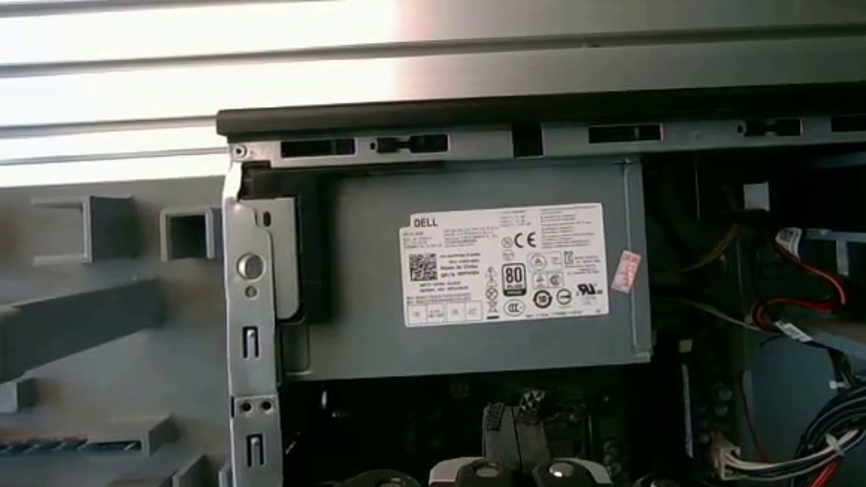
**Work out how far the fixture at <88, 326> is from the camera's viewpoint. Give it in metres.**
0.300 metres

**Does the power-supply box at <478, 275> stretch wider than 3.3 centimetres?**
Yes

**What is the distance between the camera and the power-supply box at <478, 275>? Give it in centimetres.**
22.4 centimetres

